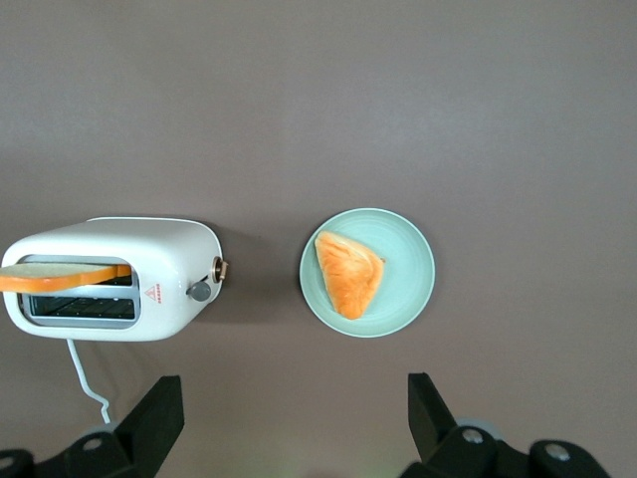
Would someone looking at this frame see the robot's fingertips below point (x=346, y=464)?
no
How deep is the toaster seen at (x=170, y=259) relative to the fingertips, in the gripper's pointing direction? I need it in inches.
approximately 11.3 in
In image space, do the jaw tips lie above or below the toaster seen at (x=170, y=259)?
below
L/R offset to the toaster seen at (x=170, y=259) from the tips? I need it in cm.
left by 16.7 cm
